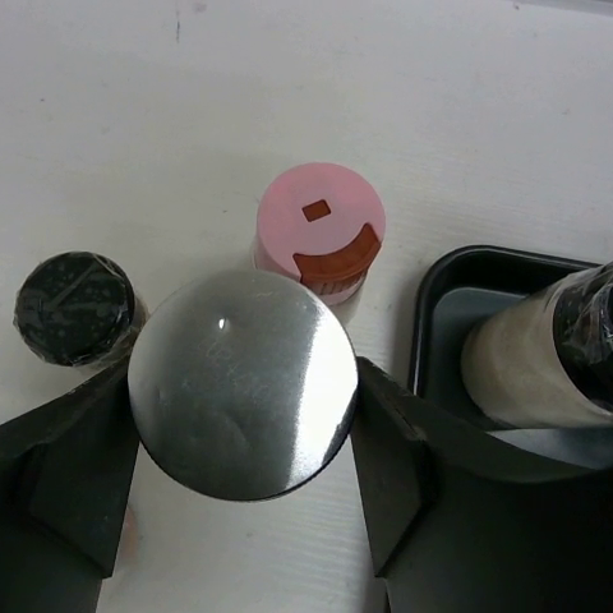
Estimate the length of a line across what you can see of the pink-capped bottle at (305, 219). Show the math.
Actual size ≈ 4.6 cm
Edges: (263, 196), (376, 257)
Apparent size = sqrt((376 - 263)^2 + (257 - 196)^2) = 128 px
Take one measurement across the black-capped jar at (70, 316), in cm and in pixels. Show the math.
Actual size ≈ 4.0 cm
Edges: (26, 343), (129, 282)
Apparent size = sqrt((129 - 26)^2 + (343 - 282)^2) = 120 px
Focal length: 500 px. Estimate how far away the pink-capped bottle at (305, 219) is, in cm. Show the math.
Distance = focal length * actual size / apparent size = 500 * 4.6 / 128 = 18.0 cm
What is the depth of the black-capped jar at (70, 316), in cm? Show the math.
Distance = focal length * actual size / apparent size = 500 * 4.0 / 120 = 16.7 cm
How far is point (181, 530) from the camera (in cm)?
25.1
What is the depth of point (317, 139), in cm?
30.5
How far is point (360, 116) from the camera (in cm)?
30.9
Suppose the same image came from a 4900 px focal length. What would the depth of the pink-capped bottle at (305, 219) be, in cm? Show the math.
Distance = focal length * actual size / apparent size = 4900 * 4.6 / 128 = 176.1 cm
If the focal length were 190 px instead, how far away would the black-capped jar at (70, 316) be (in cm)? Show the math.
Distance = focal length * actual size / apparent size = 190 * 4.0 / 120 = 6.3 cm
